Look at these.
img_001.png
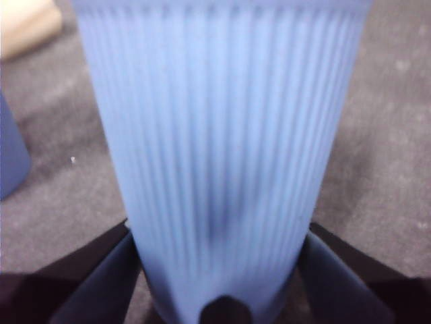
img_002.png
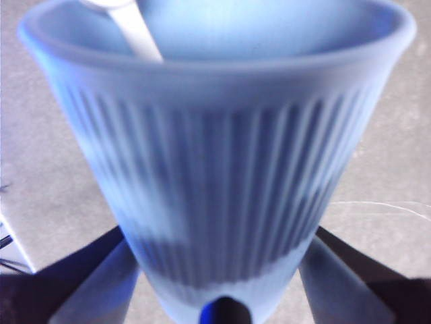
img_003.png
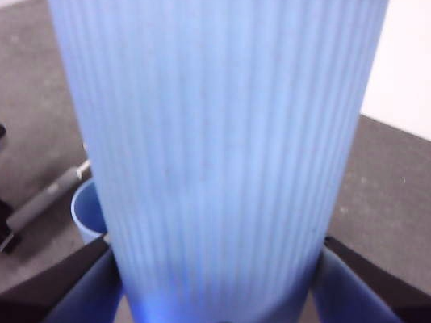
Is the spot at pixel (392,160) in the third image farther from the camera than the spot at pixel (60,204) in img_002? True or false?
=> true
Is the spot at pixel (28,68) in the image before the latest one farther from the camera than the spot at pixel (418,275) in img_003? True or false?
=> false
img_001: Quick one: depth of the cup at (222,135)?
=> 58 millimeters
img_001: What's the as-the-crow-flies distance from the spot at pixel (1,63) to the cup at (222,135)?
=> 318 millimeters
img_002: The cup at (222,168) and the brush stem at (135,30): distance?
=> 57 millimeters
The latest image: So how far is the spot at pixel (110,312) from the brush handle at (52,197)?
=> 400 millimeters
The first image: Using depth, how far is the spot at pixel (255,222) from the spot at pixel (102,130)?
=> 174 millimeters
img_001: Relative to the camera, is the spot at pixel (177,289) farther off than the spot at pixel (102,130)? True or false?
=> false
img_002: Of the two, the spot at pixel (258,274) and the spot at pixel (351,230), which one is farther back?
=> the spot at pixel (351,230)
